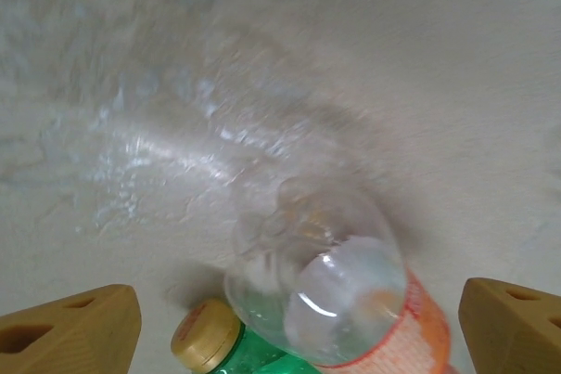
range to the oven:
Not in this picture.
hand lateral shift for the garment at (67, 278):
Garment not visible.
